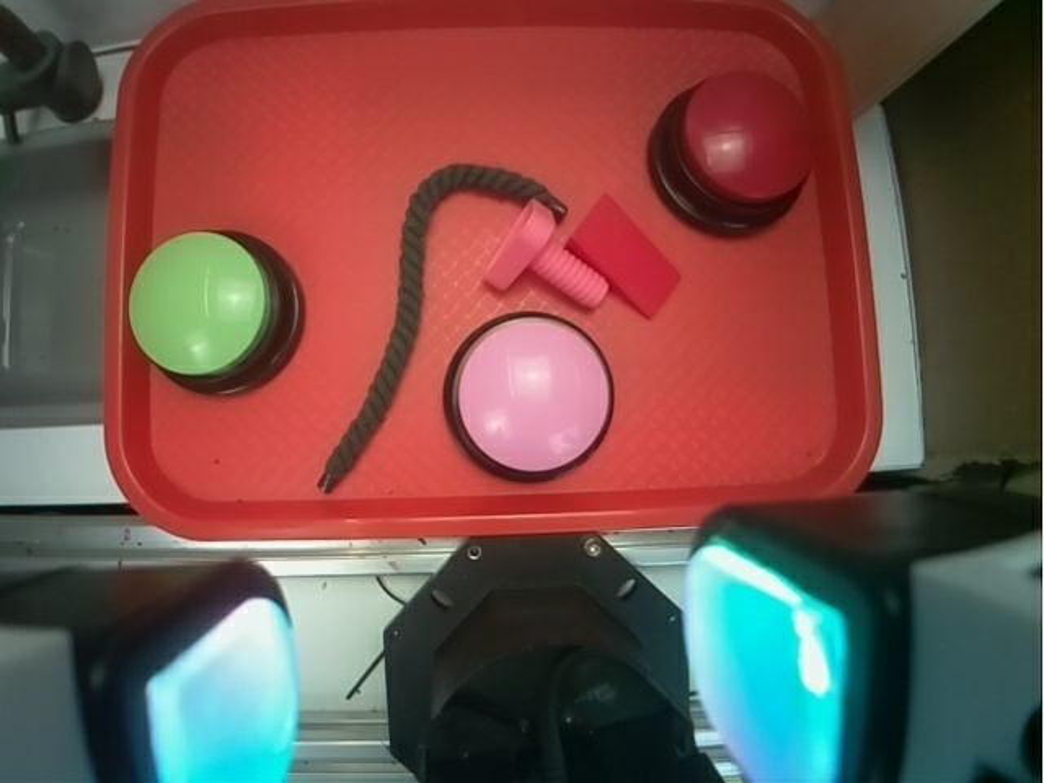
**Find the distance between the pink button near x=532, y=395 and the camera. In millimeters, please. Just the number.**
252

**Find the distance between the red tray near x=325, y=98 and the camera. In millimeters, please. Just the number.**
295

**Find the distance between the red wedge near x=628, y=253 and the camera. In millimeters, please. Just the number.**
278

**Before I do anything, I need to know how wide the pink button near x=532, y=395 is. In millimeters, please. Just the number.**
79

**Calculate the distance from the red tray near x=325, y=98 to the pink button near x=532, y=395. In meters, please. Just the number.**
0.207

